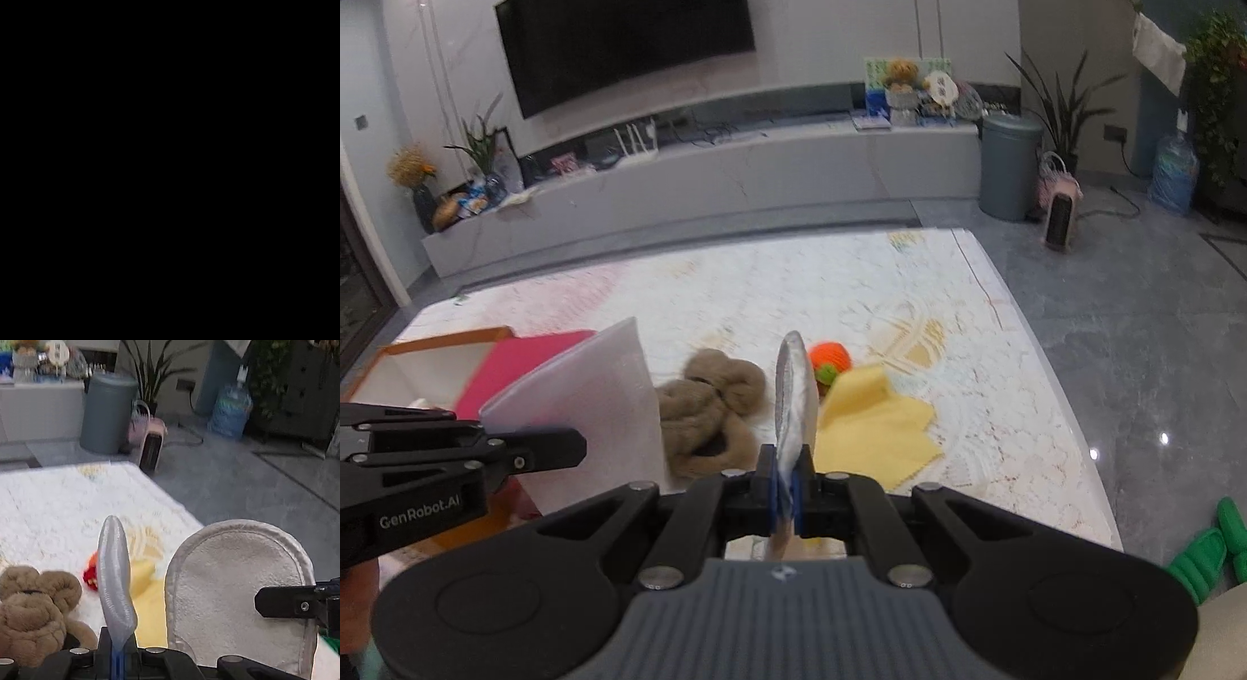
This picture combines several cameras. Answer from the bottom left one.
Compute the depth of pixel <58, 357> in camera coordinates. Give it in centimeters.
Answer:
It's roughly 171.1 centimeters from the lens.
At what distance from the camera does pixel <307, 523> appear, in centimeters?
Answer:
Roughly 177.0 centimeters from the viewpoint.
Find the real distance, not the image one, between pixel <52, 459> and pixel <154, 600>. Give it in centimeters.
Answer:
That's roughly 136.6 centimeters.
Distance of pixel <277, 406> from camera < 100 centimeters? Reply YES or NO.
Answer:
NO
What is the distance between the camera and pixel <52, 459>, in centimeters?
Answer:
Pixel <52, 459> sits about 159.8 centimeters away.
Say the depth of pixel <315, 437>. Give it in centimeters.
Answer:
Around 329.0 centimeters.
